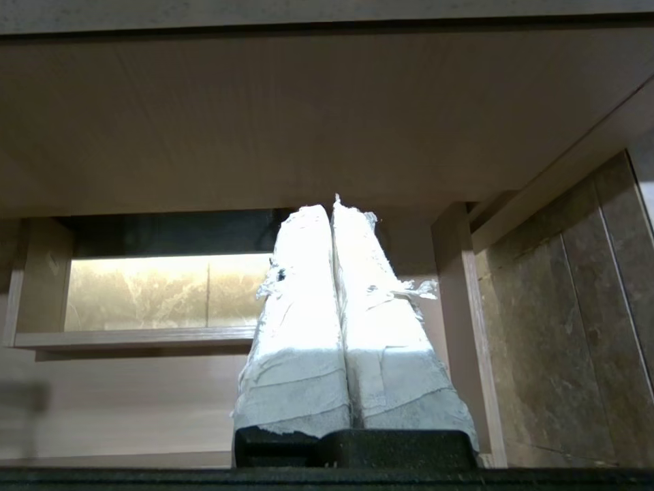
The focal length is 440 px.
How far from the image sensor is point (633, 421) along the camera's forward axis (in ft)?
1.713

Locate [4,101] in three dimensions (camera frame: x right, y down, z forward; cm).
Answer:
(-25.7, -11.5, 32.5)

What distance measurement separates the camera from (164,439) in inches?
26.12

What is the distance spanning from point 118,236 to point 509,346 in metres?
0.727

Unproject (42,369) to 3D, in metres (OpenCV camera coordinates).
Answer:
(-0.467, 0.203, 0.673)

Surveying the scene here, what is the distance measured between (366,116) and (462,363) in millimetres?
449

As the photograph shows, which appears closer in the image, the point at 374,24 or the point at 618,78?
the point at 374,24

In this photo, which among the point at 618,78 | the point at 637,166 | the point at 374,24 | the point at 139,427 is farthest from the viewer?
the point at 139,427

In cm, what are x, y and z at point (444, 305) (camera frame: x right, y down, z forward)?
(19.6, 10.1, 75.7)

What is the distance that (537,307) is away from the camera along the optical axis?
2.286 feet

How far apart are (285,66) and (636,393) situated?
52.0 centimetres

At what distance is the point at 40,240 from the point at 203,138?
428 mm

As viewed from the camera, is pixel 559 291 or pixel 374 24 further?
pixel 559 291

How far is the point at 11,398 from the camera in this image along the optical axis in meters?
0.656

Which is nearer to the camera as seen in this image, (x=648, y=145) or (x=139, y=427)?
(x=648, y=145)

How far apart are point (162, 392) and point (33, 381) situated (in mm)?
212

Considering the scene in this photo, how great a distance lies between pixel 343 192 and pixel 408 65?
23.0 cm

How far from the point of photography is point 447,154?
47.6 centimetres

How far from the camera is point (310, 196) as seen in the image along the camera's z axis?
0.554 meters

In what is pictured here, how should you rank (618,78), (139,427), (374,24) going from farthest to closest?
1. (139,427)
2. (618,78)
3. (374,24)

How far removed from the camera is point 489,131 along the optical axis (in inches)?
17.18

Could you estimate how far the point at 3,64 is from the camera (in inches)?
11.28

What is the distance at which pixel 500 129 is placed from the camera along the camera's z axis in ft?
1.429
